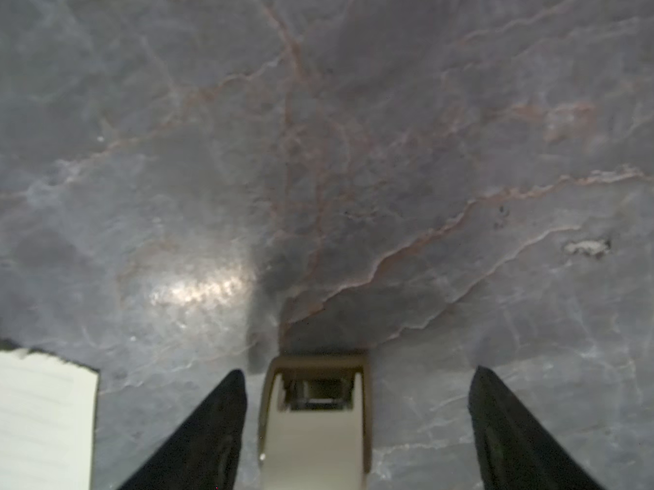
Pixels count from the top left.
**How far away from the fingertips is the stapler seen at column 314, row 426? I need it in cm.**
2.3cm

